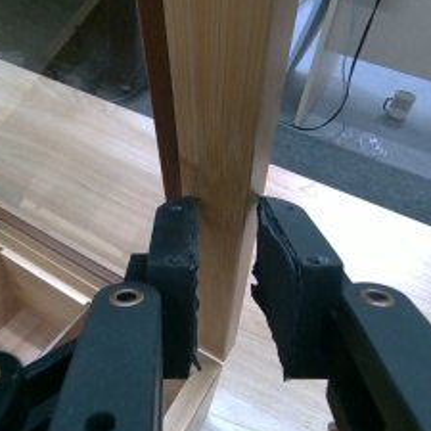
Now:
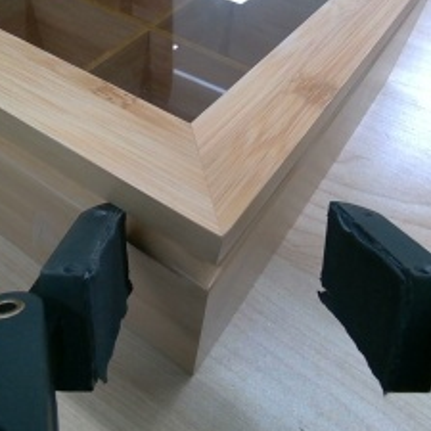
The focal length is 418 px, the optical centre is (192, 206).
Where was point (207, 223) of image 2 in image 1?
out of view
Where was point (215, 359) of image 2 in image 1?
out of view
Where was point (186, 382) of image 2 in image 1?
out of view
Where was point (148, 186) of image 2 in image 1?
out of view
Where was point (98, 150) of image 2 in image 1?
out of view
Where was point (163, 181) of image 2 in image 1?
out of view
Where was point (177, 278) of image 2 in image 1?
out of view
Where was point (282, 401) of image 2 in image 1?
out of view
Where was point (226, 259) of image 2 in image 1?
out of view
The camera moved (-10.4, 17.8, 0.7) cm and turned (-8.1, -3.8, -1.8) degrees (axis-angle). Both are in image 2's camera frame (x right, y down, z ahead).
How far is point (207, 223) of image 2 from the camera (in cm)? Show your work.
Match in image 1: out of view, so can't triangulate
Estimated depth: about 7.7 cm
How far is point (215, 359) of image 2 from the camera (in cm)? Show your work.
Match in image 1: out of view, so can't triangulate
Estimated depth: about 16.1 cm
